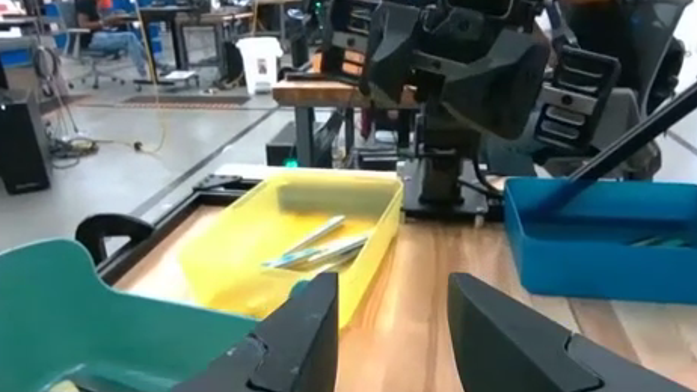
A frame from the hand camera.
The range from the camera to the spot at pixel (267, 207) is 68.3 centimeters.
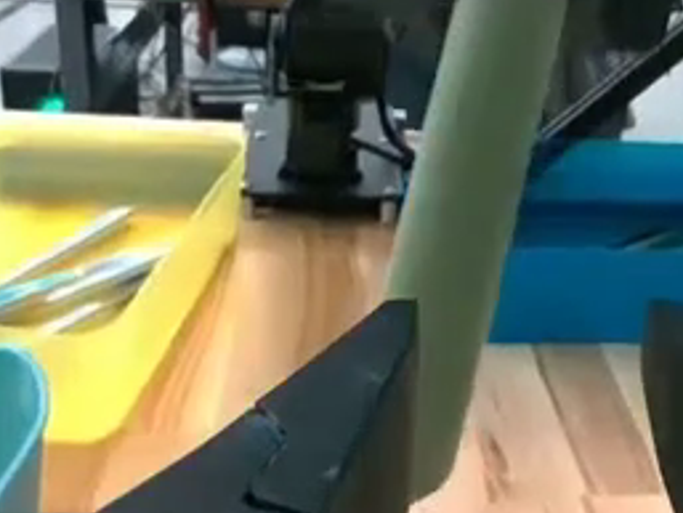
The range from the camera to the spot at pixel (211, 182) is 66.2 centimeters.
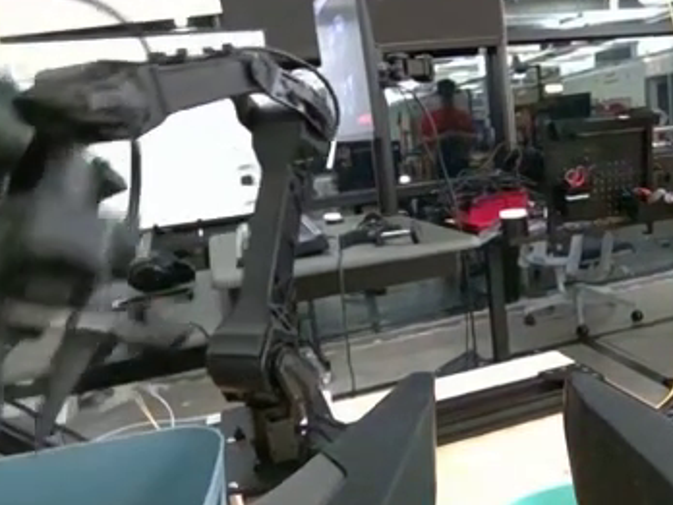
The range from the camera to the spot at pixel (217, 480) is 44.5 centimeters.
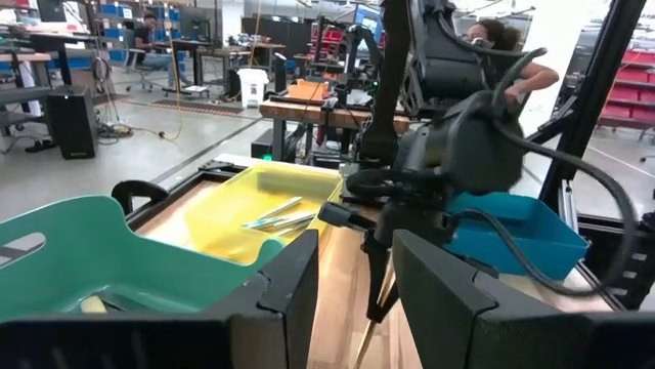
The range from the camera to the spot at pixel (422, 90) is 31.6 centimeters.
